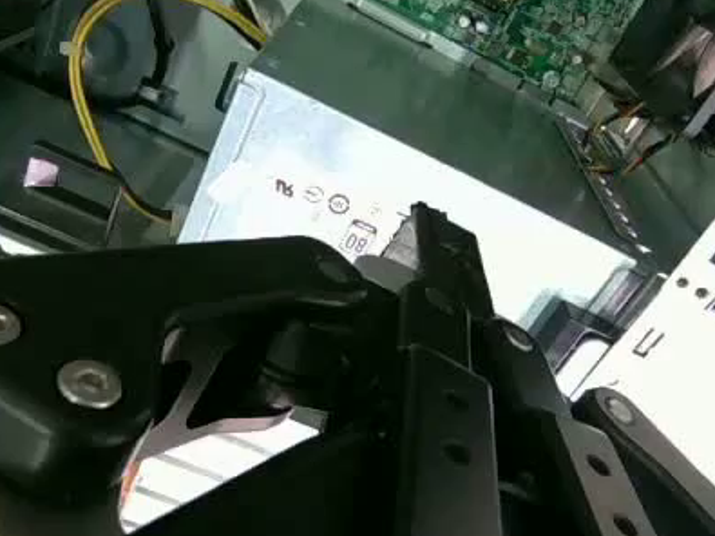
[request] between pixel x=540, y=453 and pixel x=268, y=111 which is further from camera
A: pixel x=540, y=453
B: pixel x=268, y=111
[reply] B
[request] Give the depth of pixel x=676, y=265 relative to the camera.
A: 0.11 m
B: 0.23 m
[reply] B
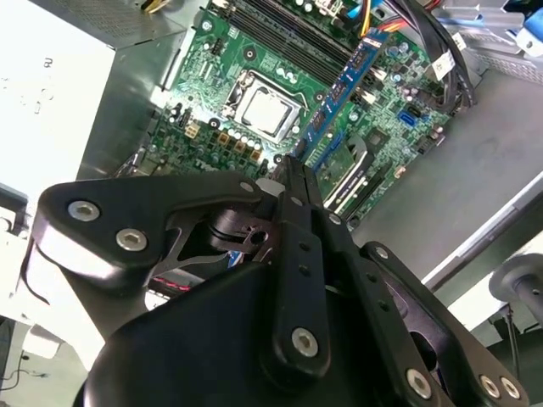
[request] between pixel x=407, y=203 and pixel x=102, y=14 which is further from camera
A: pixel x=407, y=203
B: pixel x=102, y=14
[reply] A
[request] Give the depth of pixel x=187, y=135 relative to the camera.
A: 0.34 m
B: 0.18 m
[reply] A
